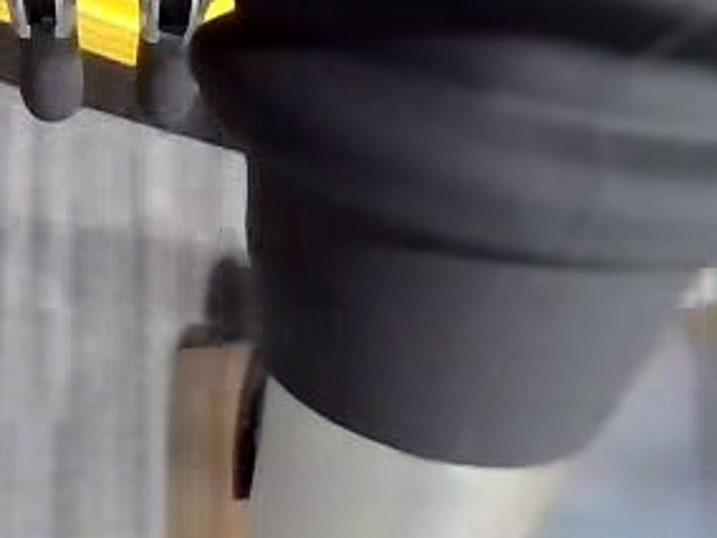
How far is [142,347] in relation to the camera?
706mm

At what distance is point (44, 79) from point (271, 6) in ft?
0.422

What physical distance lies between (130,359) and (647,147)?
2.220 feet

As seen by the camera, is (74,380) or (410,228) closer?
(410,228)

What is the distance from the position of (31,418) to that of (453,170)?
2.075 feet

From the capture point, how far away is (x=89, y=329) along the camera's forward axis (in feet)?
2.181

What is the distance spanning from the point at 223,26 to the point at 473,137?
0.026 metres

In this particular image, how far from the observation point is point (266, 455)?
0.092 meters

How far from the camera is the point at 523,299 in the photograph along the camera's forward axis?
0.072 m

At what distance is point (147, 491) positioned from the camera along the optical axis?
2.268 ft

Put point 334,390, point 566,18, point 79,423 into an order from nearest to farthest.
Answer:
point 566,18
point 334,390
point 79,423

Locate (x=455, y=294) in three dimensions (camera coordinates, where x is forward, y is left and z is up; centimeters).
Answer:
(7.1, -0.8, -0.2)

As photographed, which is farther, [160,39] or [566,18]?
[160,39]

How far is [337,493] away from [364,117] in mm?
43

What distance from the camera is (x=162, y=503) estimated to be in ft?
2.302

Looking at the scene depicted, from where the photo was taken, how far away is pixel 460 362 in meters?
0.075

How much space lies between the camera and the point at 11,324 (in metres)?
0.608

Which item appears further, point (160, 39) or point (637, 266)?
point (160, 39)

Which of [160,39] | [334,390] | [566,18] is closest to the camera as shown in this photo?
[566,18]

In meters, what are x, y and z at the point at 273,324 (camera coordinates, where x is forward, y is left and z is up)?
(0.083, 0.009, -0.006)

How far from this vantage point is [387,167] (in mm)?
64

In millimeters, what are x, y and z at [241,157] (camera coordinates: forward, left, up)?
(834, 130, 123)
